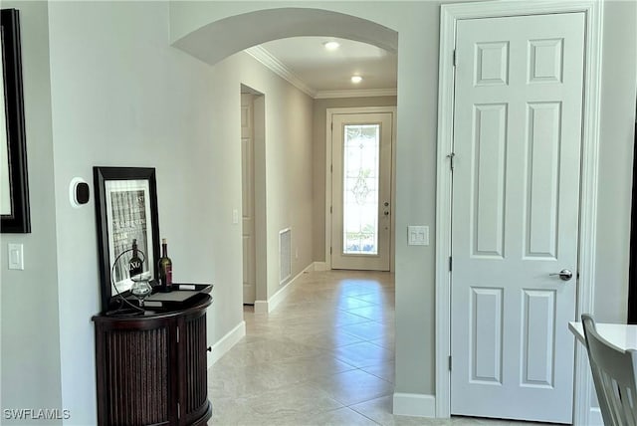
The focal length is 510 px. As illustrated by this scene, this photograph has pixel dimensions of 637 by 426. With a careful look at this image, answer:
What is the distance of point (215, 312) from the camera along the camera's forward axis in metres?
4.02

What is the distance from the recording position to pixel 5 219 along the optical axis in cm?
228

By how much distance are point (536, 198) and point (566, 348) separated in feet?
2.82

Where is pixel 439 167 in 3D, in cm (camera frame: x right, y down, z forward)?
(69, -26, 294)

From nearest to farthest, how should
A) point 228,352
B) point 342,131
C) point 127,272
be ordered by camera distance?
point 127,272 < point 228,352 < point 342,131

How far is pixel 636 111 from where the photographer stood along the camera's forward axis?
2748 millimetres

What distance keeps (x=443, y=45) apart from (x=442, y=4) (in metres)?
0.23

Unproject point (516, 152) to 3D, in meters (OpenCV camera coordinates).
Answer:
(1.10, -0.34, 2.86)

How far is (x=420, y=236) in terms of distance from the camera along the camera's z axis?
2.99 metres

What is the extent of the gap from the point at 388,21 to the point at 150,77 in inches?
56.2

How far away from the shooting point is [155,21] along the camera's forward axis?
3059 millimetres

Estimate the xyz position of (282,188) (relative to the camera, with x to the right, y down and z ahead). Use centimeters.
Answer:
(-43, -29, 602)

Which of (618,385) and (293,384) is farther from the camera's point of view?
(293,384)

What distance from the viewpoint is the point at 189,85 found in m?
3.51

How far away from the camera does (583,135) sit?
278cm

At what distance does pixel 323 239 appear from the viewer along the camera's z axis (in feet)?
25.4

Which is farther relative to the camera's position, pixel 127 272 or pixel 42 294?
pixel 127 272

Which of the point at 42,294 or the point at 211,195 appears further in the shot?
the point at 211,195

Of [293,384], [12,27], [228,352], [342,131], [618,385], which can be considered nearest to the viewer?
[618,385]

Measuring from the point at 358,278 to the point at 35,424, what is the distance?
518cm

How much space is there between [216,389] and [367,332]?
5.56 feet

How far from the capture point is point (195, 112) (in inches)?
143

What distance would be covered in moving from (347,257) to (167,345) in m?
5.35
